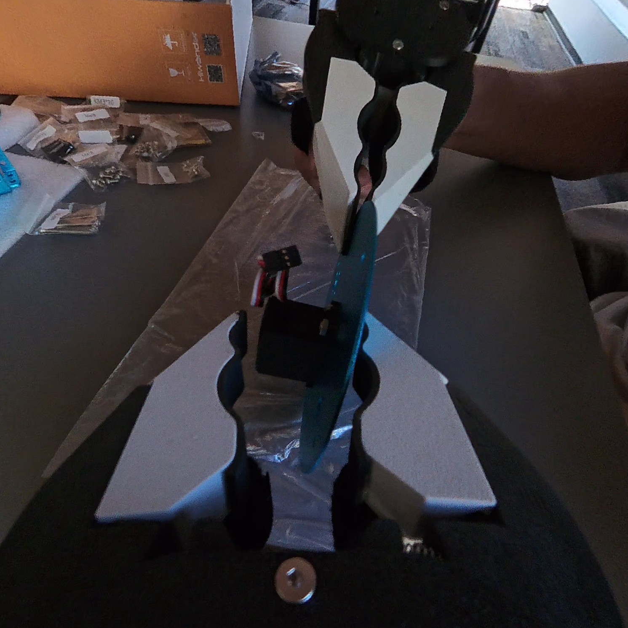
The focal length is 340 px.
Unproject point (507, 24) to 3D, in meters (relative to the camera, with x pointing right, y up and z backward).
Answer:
(1.900, 2.815, -3.700)

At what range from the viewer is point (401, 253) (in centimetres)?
29.1

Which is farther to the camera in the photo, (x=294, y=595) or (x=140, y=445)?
(x=140, y=445)

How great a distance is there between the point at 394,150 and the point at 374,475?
0.522 ft

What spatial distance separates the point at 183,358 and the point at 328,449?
11.5cm

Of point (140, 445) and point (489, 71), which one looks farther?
point (489, 71)

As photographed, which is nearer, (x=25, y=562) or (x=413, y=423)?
(x=25, y=562)

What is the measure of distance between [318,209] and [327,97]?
13.7 centimetres

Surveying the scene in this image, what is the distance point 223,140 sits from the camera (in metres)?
0.374

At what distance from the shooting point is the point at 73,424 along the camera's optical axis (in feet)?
0.579

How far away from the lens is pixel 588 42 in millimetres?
3021

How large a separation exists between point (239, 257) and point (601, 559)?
0.282m

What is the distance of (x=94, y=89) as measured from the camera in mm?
391

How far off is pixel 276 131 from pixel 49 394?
0.341 metres

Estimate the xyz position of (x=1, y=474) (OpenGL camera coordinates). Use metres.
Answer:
(-0.156, -0.081, -0.157)

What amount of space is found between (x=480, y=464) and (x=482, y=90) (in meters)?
0.364

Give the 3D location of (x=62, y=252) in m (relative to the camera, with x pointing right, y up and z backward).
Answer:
(-0.188, 0.045, -0.253)

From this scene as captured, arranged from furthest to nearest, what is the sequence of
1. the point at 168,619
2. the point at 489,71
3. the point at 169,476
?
the point at 489,71
the point at 169,476
the point at 168,619

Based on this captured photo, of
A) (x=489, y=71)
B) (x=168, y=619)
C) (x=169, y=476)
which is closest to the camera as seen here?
(x=168, y=619)

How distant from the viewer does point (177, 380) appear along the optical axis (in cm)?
9.2

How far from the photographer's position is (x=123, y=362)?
0.203 metres

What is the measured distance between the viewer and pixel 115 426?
7.6 cm

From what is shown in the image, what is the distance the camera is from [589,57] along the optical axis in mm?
2928
